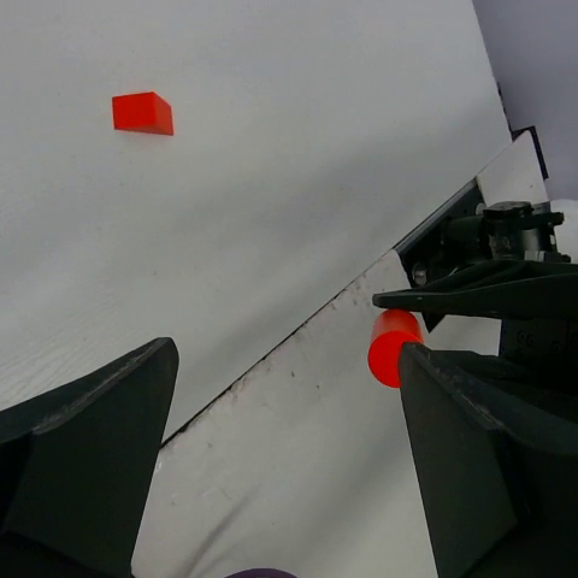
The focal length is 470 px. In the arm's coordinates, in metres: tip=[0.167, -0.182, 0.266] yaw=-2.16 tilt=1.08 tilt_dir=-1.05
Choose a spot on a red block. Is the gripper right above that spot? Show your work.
Red block: at (139, 113)
Going straight down, the gripper lands at: (80, 325)
Error right in the image ≈ 0.034 m
Error up in the image ≈ 0.161 m
Image right, in the arm's axes = (cos(yaw), sin(yaw)) = (cos(-2.16), sin(-2.16)) = (-0.556, -0.831)
Image up, in the arm's axes = (-sin(yaw), cos(yaw)) = (0.831, -0.556)
Move = error right * image right + error up * image up = 0.034 * (-0.556, -0.831) + 0.161 * (0.831, -0.556) = (0.115, -0.118) m
Target = tip + move = (0.167, -0.182) + (0.115, -0.118) = (0.282, -0.300) m
Distance to move = sqrt(0.115^2 + (-0.118)^2) = 0.165 m
Lined up (within 0.02 m)? 0.165 >= 0.02, so no
